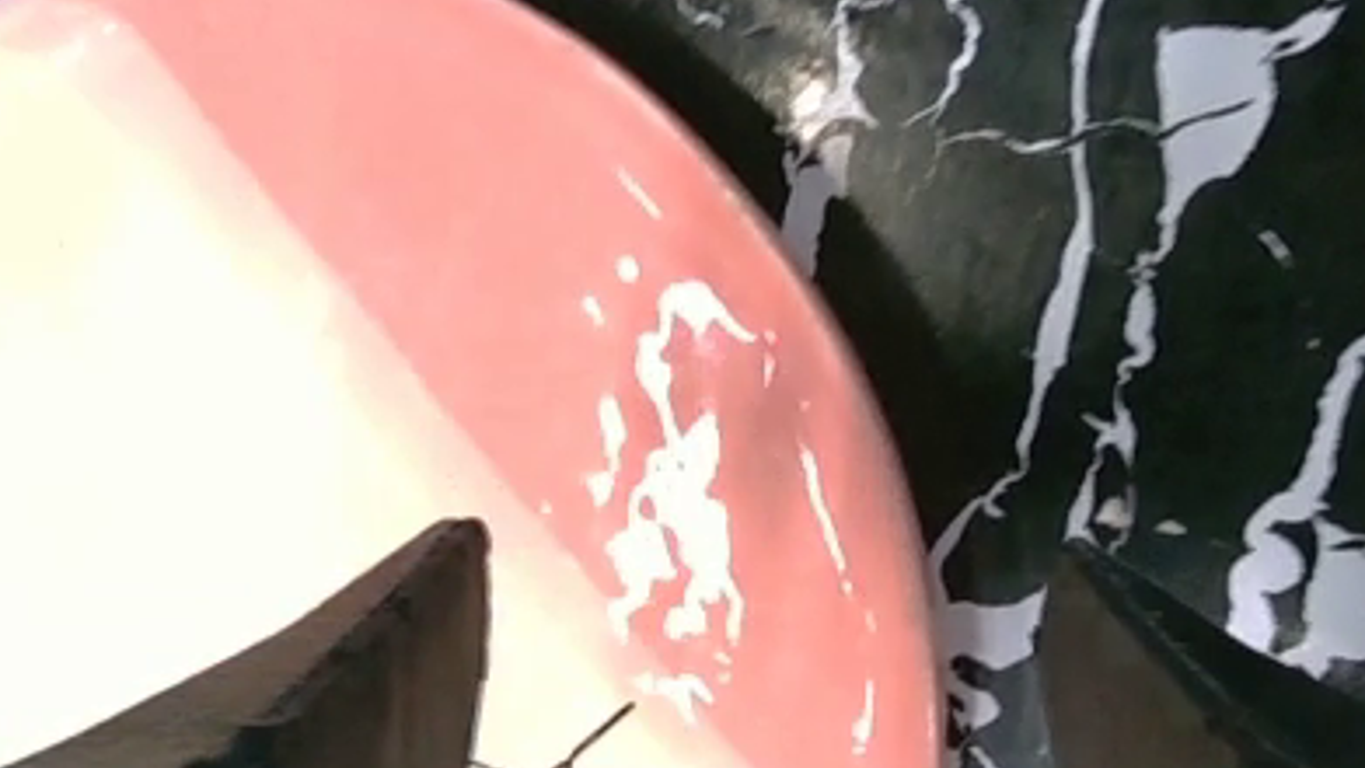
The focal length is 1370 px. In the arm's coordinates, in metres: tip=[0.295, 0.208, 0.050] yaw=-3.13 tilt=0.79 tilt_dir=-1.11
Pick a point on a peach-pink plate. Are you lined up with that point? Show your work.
Peach-pink plate: at (260, 253)
Spot straight below the gripper: (841, 505)
Offset right in the picture ~ -0.094 m
Offset up in the picture ~ 0.029 m
Picture right, in the arm's axes = (cos(yaw), sin(yaw)) = (cos(-3.13), sin(-3.13)) = (-1.000, -0.012)
Picture up, in the arm's axes = (-sin(yaw), cos(yaw)) = (0.012, -1.000)
Move = offset right * picture right + offset up * picture up = -0.094 * (-1.000, -0.012) + 0.029 * (0.012, -1.000) = (0.094, -0.028) m
Target = tip + move = (0.295, 0.208) + (0.094, -0.028) = (0.389, 0.180) m
Length of the move = sqrt(0.094**2 + (-0.028)**2) = 0.098 m
Lined up (within 0.02 m)? 0.098 >= 0.02, so no
